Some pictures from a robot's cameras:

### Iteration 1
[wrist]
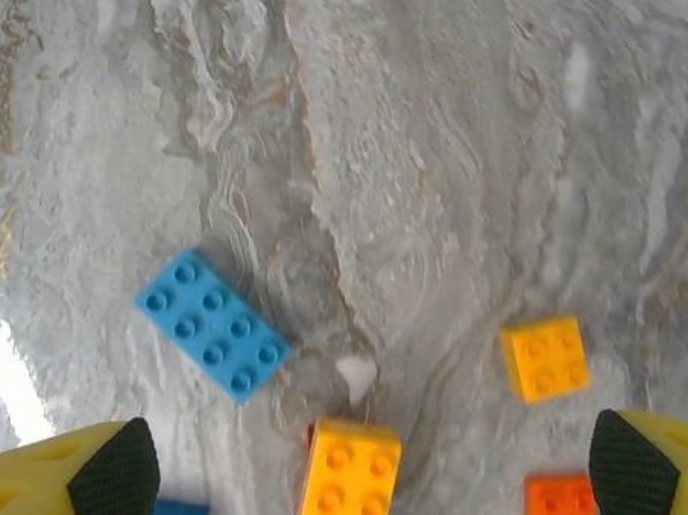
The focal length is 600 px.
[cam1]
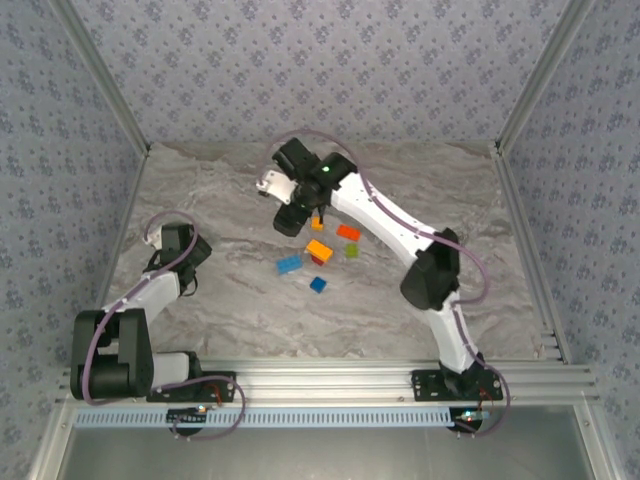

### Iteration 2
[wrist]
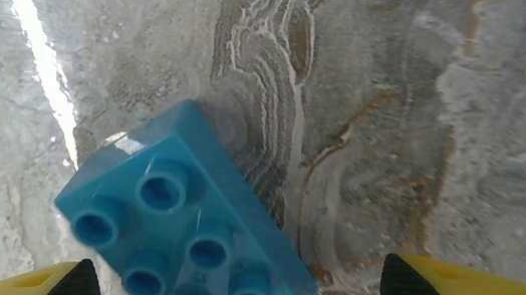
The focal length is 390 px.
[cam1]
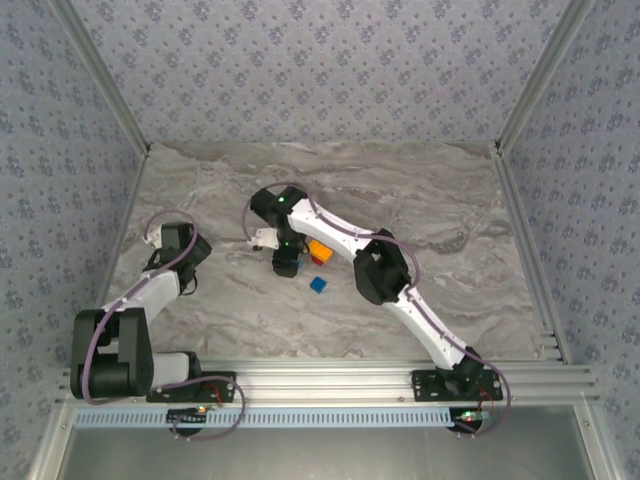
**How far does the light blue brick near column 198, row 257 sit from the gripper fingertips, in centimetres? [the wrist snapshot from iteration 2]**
about 1.8cm

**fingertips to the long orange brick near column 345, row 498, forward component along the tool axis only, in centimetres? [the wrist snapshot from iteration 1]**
about 8.2cm

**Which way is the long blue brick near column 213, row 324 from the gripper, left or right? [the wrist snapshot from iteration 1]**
left

